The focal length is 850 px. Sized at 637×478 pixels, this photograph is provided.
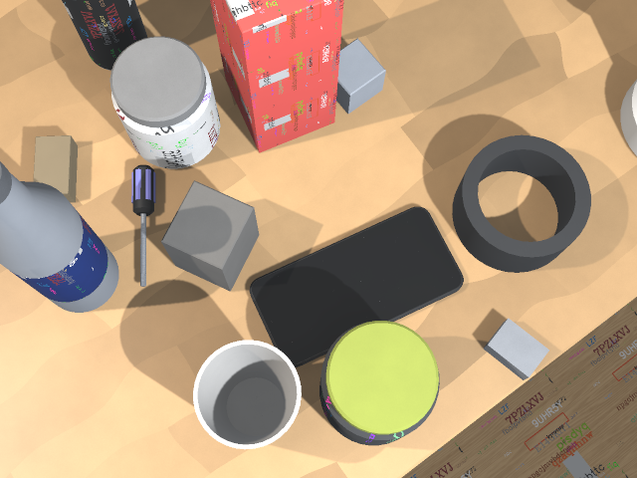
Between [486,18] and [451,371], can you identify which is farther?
[486,18]

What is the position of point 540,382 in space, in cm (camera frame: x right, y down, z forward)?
(34.4, 22.2, 130.9)

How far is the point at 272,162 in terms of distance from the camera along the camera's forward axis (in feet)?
2.342

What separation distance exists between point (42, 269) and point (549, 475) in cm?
95.3

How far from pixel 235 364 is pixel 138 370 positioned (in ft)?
0.315

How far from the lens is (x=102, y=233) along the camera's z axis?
69.4cm

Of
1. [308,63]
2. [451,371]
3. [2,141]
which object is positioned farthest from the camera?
[2,141]

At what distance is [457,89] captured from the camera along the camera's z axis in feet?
2.412

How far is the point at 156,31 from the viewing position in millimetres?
747

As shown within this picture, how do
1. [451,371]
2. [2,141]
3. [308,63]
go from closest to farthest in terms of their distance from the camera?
[308,63] < [451,371] < [2,141]

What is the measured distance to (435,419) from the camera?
25.80 inches

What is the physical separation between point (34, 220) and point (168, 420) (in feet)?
0.694

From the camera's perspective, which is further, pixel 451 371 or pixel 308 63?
pixel 451 371

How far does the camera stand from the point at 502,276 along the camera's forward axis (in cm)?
68.8

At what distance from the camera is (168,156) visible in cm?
67.9

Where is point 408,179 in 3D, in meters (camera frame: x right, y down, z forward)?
(0.076, -0.050, 0.711)

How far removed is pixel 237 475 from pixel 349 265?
0.184 m

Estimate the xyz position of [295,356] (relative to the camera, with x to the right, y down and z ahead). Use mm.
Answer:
(-18, 91, 660)

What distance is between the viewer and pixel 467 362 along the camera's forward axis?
2.192 feet

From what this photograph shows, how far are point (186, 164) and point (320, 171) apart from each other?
0.367ft

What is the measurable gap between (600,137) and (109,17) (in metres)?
0.417

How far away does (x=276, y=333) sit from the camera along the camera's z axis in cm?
66.4

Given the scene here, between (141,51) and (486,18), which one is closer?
(141,51)
